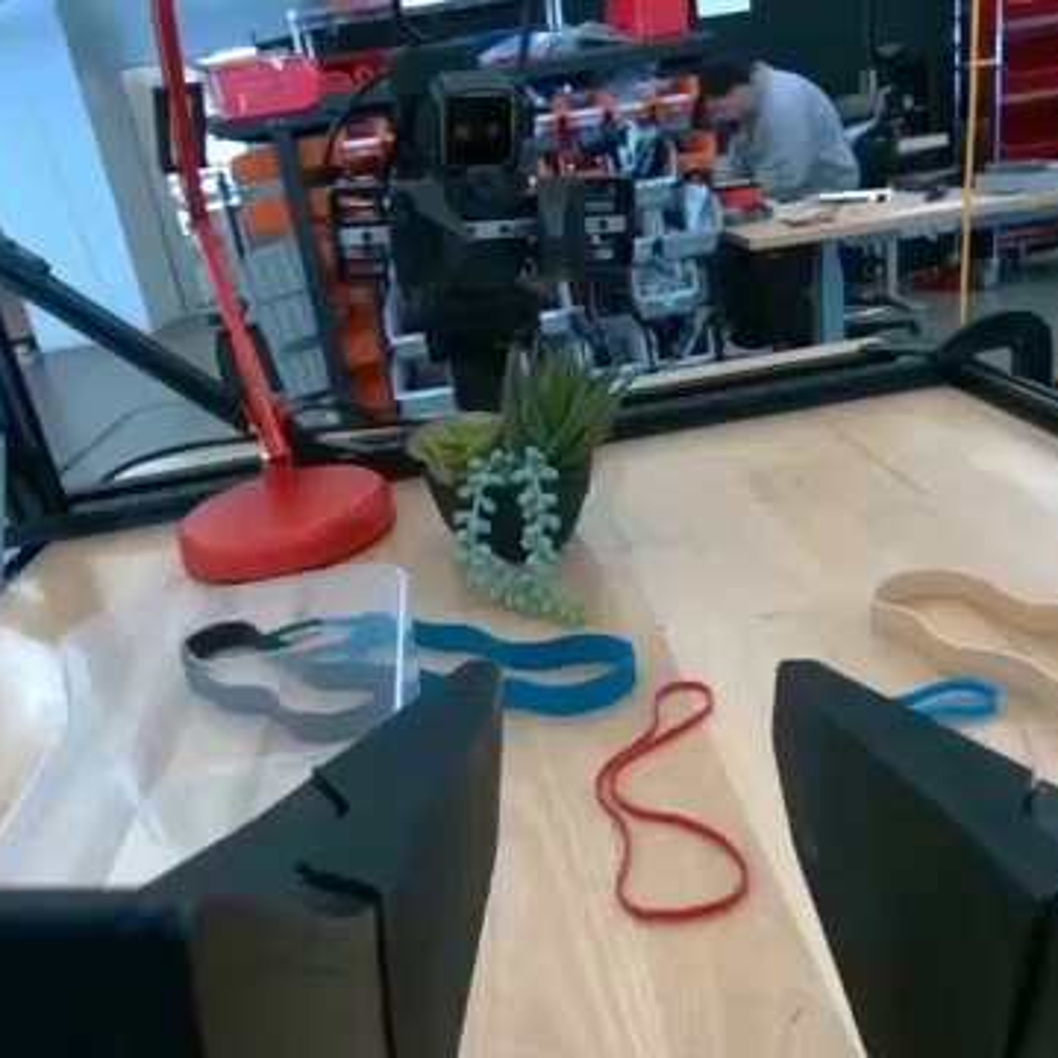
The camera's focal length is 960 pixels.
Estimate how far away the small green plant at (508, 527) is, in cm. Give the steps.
Real size ≈ 9.3 cm
Opposite edges: (494, 452), (525, 614)
Size in pixels = √((525 − 494)² + (614 − 452)²) = 165 px
Distance from the camera = focal length × real size / size in pixels = 960 × 9.3 / 165 = 54.1 cm
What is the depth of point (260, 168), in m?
2.613
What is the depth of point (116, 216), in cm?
505.4
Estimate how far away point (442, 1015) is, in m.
0.077
